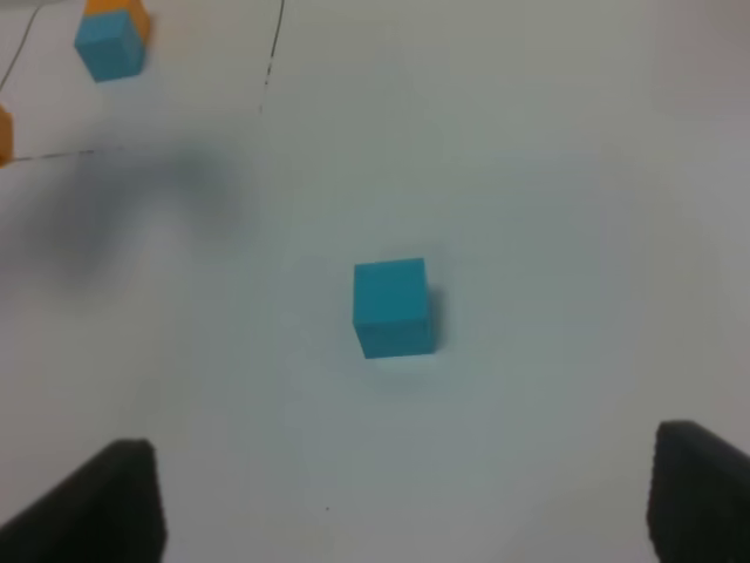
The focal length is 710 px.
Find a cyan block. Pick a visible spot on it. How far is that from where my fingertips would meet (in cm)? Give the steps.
Where the fingertips would meet: at (392, 460), depth ≈ 12.0 cm
Cyan block: at (393, 306), depth ≈ 38.7 cm
Ahead = object depth − fingertip depth = 38.7 − 12.0 = 26.7 cm
Right of the fingertips ≈ 0.6 cm
Down from the fingertips ≈ -1.7 cm
Straight-line distance = √(ahead² + right² + down²) = √(26.7² + 0.6² + (-1.7)²) = 26.8 cm
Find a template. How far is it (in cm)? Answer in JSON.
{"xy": [111, 41], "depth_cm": 58.9}
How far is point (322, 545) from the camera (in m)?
0.359
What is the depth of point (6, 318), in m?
0.468
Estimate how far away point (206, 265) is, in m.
0.478
